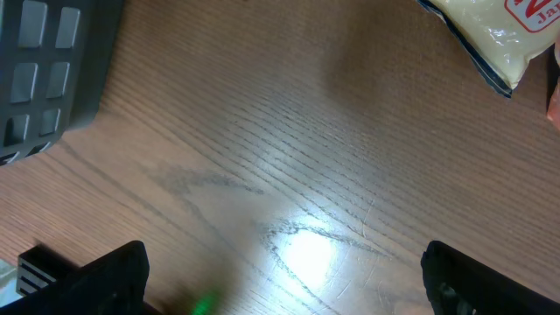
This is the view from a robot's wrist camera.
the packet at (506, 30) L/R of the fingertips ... Right
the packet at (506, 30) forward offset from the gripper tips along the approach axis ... 74 millimeters
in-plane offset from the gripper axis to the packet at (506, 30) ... Right 105 millimeters / up 68 millimeters
